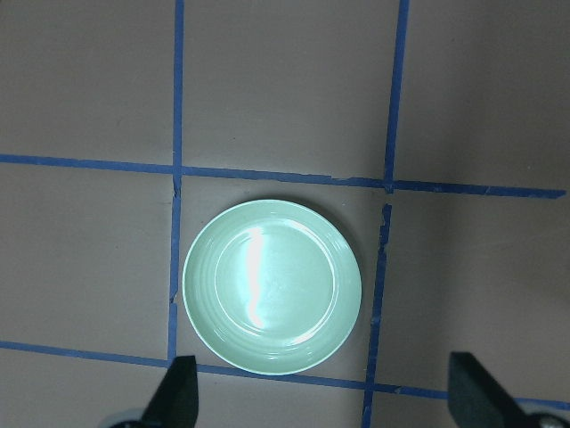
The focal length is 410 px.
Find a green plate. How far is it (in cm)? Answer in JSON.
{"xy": [271, 286], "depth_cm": 48.8}
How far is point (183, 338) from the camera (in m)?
0.512
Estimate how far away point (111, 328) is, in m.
0.519
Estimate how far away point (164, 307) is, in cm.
50.9
